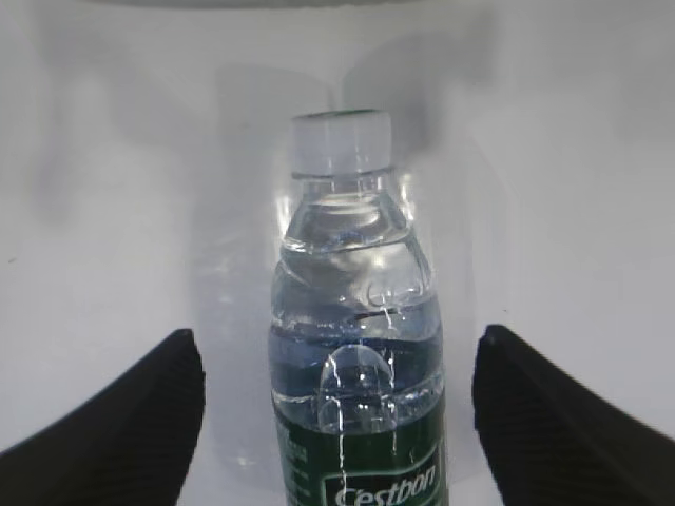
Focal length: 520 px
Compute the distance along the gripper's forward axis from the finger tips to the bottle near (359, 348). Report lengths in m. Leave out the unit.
0.027
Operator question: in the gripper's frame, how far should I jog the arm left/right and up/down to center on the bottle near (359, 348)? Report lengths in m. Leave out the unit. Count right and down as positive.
0.008, 0.022
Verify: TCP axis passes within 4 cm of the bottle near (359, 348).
Yep.
